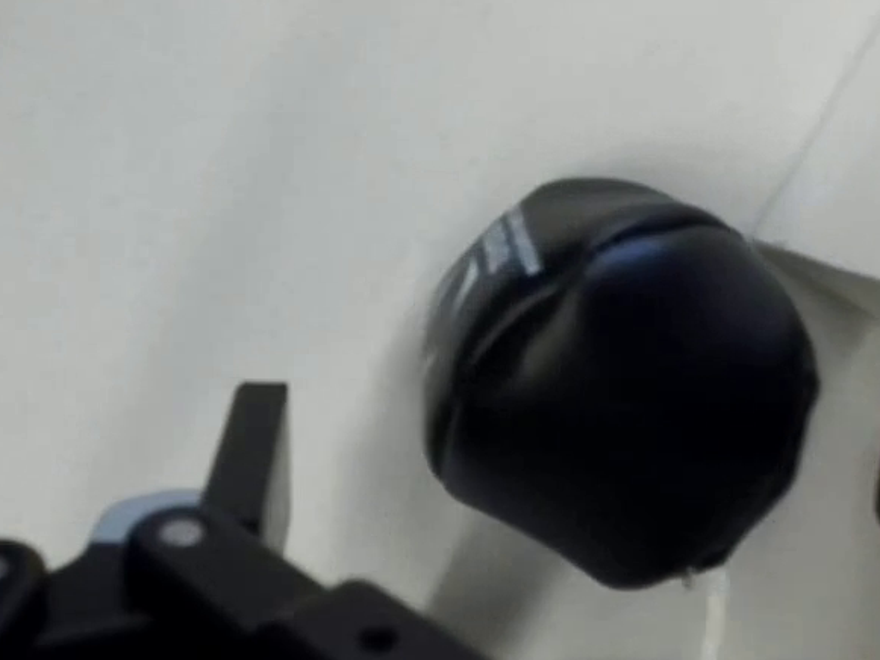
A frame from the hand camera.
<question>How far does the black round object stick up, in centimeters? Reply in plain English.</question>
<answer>I'd say 4.9 centimeters.</answer>
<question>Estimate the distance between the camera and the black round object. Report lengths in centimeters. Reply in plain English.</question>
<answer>I'd estimate 15.1 centimeters.</answer>
